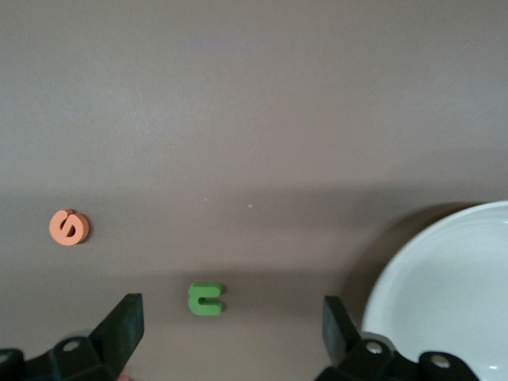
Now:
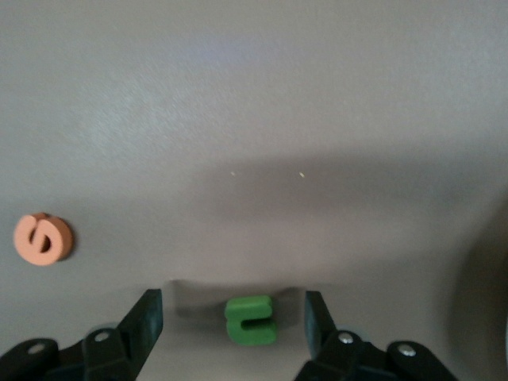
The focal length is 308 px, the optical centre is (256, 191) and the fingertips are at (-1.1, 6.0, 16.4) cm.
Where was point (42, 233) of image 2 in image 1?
[70, 223]
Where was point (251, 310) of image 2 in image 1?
[206, 291]
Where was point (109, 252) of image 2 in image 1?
[113, 242]
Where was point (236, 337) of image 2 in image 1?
[194, 309]
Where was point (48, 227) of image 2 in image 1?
[74, 219]
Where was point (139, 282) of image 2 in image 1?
[131, 265]
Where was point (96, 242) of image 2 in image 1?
[106, 233]
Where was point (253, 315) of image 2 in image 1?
[207, 295]
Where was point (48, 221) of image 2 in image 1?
[75, 215]
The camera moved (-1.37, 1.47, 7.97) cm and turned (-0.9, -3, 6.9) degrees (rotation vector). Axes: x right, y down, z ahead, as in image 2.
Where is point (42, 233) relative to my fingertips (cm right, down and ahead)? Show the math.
Match in image 1: (70, 223)
Lens distortion: small
Corrected for the turn = (70, 223) rotated by (0.9, 3, -6.9) degrees = (96, 238)
Disparity in x = 96 − 42 = 54 px
Pixels from centre = 96 − 256 = -160 px
Depth = (focal length × move right − pixels from centre × move ahead) / disparity = (308 × (-1.37) − (-160) × 7.97) / 54 = (-421.96 − (-1275.2)) / 54 = 853.24 / 54 = 15.8 cm
Right of the camera ≈ -11.1 cm
Down from the camera ≈ 2.2 cm
Offset = (right, down, depth) − fingertips = (-11.1, 2.2, 15.8) − (-1.1, 6.0, 16.4) = (-10.0, -3.8, -0.6) cm
Between the fingers? no
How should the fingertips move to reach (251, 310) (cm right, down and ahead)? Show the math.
Match in image 1: (206, 291)
Lens distortion: small
Corrected for the turn = (206, 291) rotated by (0.9, 3, -6.9) degrees = (235, 289)
Disparity in y = 289 − 310 = -21 px
Pixels from centre = 289 − 191 = 98 px
Depth = (focal length × move down − pixels from centre × move ahead) / disparity = (308 × 1.47 − 98 × 7.97) / (-21) = (452.76 − 781.06) / (-21) = -328.3 / (-21) = 15.6 cm
Right of the camera = (x − centre x) × depth / focal length = (251 − 256) × 15.6 / 308 = -0.3 cm
Down from the camera = (y − centre y) × depth / focal length = (310 − 191) × 15.6 / 308 = 6.0 cm
Offset = (right, down, depth) − fingertips = (-0.3, 6.0, 15.6) − (-1.1, 6.0, 16.4) = (0.8, 0.0, -0.8) cm
Between the fingers? yes
